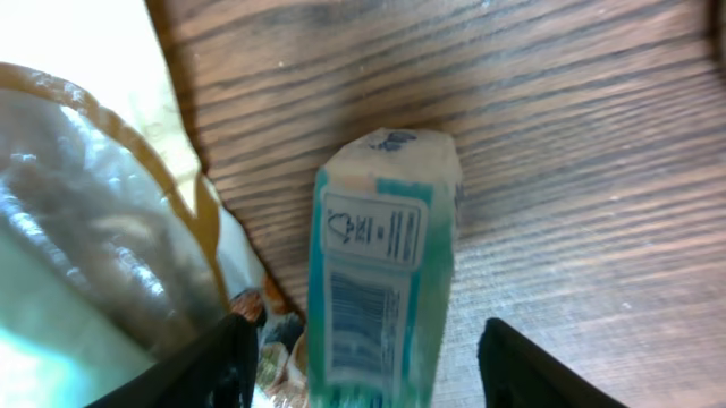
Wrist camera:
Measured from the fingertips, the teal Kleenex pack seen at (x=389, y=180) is 0.050 metres away.
